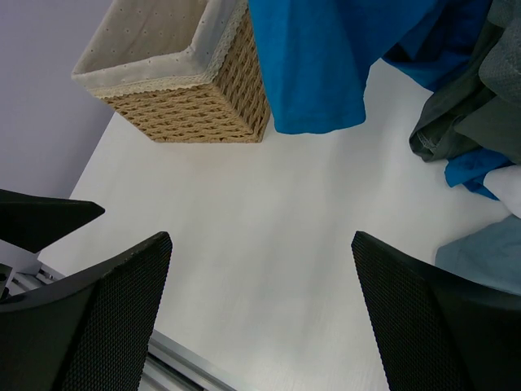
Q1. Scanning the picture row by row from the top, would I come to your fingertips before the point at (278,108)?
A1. No.

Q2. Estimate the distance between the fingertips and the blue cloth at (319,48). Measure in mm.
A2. Close to 124 millimeters.

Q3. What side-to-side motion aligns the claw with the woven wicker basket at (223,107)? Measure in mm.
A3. Roughly 52 millimeters left.

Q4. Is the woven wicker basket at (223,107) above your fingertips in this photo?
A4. Yes.

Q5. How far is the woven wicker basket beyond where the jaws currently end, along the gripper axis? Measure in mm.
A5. Looks like 294 millimeters.

